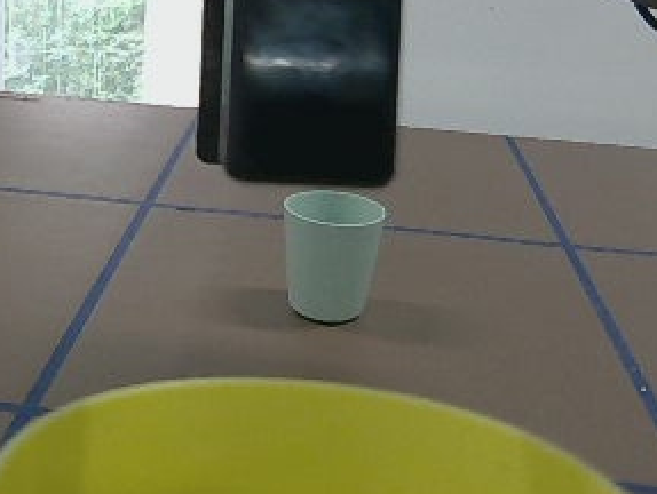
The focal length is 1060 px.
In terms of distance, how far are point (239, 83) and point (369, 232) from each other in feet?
2.159

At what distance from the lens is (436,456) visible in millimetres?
141

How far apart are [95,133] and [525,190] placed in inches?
19.30

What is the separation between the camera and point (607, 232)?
1075 mm

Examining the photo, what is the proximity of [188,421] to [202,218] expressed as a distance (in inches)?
33.83

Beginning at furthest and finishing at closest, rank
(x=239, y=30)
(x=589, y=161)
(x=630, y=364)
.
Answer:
(x=589, y=161) > (x=630, y=364) > (x=239, y=30)

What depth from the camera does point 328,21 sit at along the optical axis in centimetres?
12.9

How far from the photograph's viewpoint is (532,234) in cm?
104.6

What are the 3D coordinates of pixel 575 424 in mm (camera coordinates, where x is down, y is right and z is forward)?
(112, 156, 719)

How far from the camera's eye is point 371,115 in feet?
0.430

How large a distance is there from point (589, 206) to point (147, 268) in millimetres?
504

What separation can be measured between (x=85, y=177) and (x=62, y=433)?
0.969m

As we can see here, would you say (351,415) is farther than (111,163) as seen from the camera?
No

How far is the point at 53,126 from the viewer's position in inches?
48.33

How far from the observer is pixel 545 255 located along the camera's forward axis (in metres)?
0.998

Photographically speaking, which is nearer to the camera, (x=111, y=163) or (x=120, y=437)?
(x=120, y=437)

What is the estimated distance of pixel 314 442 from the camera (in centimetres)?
14.3

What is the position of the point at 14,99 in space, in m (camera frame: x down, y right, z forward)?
(-0.190, -0.405, 1.334)

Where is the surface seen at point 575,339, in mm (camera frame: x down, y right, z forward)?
(68, 183, 839)

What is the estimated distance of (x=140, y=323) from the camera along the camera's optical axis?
77.6 cm

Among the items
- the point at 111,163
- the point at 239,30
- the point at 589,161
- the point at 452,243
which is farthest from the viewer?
the point at 589,161

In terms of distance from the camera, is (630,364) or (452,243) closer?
(630,364)

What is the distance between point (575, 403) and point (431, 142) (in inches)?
24.42
